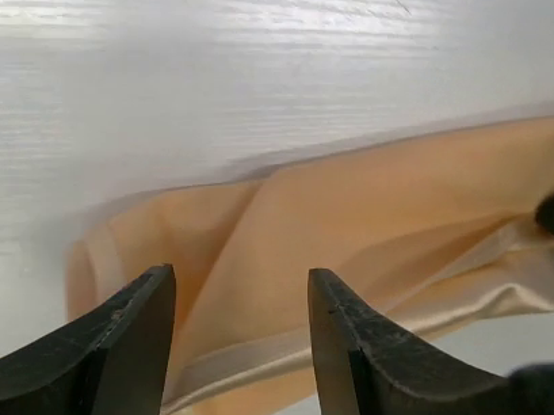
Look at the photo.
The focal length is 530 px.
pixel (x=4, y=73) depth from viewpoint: 182 mm
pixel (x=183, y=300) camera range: 195 mm
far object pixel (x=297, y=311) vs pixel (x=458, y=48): pixel (x=458, y=48)
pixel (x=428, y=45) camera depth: 227 mm
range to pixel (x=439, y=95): 234 mm
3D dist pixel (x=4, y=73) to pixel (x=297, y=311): 135 mm
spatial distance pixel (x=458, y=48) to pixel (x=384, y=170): 66 mm
